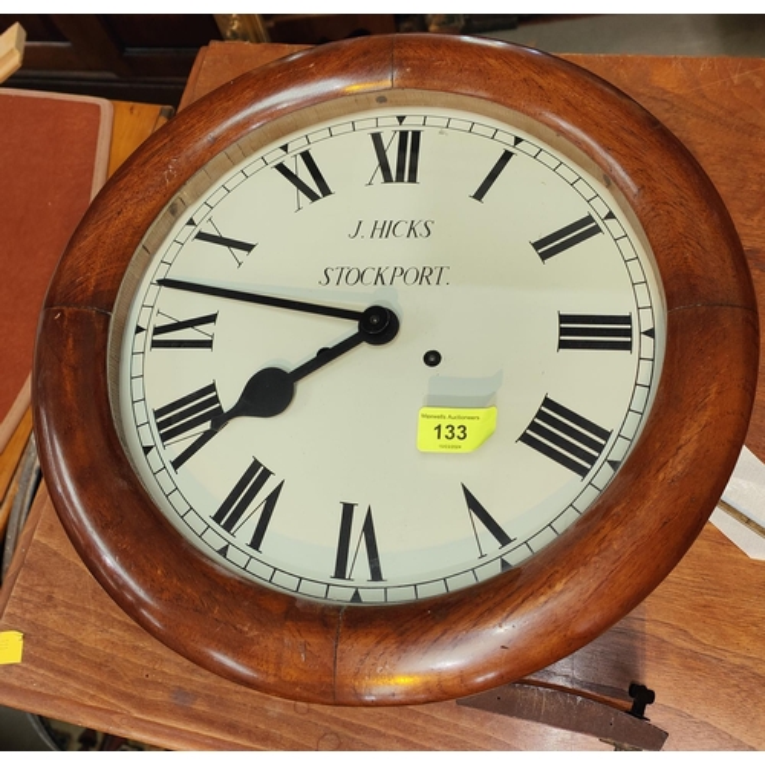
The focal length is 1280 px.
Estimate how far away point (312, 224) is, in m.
0.743
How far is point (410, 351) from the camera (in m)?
0.704
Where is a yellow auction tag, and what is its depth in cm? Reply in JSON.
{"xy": [455, 429], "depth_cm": 67.1}
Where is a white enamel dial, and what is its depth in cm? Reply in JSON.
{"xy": [461, 351], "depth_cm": 69.6}
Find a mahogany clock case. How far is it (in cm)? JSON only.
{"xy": [481, 611], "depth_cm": 62.1}
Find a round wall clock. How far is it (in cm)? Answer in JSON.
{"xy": [397, 372], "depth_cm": 70.1}
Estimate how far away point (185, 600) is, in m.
0.648
